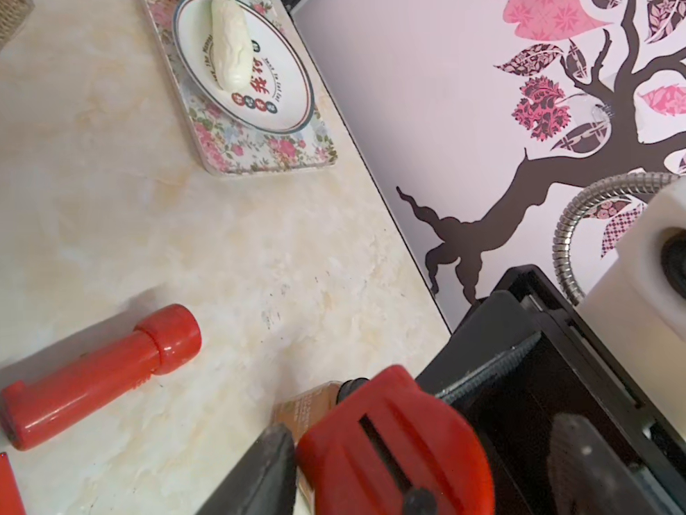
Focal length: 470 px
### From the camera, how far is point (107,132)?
About 18 inches from the camera.

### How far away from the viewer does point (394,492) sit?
Its depth is about 4 inches.

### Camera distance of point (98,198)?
That's 17 inches.

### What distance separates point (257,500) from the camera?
Point (257,500) sits about 3 inches away.

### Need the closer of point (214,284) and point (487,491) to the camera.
Pretty sure it's point (487,491).

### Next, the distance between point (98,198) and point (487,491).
I get 17 inches.

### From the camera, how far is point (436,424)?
Estimated at 4 inches.

